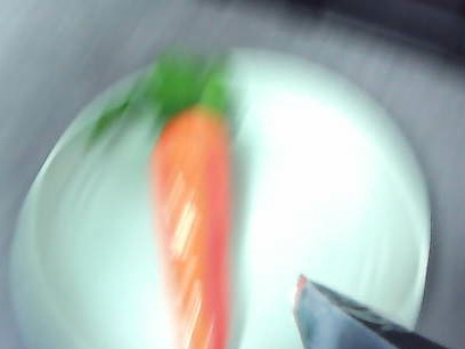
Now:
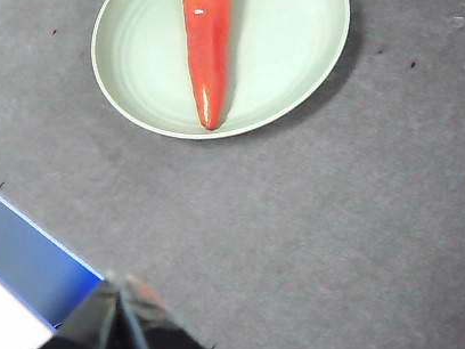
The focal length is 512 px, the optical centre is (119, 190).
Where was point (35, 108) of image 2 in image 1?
out of view
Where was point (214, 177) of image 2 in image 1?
out of view
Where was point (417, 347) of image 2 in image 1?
out of view
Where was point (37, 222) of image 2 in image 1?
out of view
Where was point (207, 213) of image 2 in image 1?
out of view
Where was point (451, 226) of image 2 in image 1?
out of view
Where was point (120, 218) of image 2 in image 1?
out of view
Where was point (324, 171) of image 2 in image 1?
out of view
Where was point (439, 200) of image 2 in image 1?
out of view
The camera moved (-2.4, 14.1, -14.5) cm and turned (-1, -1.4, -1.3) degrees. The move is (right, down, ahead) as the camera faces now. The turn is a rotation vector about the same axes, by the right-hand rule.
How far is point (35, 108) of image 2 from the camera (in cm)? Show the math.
In image 1: out of view, so can't triangulate
Depth ≈ 45.2 cm
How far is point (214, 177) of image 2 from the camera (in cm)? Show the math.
In image 1: out of view, so can't triangulate
Depth ≈ 38.0 cm
